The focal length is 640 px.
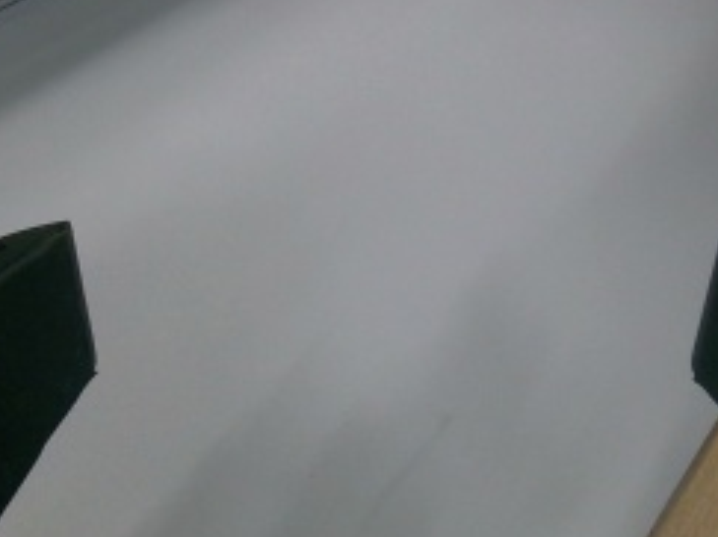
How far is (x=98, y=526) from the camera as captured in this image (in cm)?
12.5

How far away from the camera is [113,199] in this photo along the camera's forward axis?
0.555 feet

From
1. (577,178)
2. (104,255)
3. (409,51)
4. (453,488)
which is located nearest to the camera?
(453,488)

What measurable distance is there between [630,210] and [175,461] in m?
0.133

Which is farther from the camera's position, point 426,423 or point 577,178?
point 577,178

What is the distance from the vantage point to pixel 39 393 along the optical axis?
0.248ft

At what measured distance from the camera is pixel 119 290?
154mm

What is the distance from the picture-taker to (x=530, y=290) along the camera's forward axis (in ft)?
0.527

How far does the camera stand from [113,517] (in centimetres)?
12.6

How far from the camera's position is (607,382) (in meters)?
0.148

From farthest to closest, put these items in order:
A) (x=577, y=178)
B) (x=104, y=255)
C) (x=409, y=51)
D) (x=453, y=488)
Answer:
(x=409, y=51), (x=577, y=178), (x=104, y=255), (x=453, y=488)

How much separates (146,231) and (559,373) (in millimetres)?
108

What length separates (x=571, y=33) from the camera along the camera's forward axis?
218 millimetres

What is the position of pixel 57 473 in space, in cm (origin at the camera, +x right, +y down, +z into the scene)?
(-6.2, 4.2, 13.0)

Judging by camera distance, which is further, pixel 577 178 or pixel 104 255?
pixel 577 178

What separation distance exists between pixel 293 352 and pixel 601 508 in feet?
0.239

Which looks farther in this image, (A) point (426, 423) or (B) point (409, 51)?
(B) point (409, 51)

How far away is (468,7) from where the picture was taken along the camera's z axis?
0.224 m

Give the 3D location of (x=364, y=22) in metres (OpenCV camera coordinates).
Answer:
(0.002, -0.083, 0.216)

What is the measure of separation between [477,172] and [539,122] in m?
0.030

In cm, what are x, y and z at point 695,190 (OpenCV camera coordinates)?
(9.5, -2.2, 18.2)

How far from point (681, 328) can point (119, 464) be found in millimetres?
133

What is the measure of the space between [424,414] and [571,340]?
1.62 inches
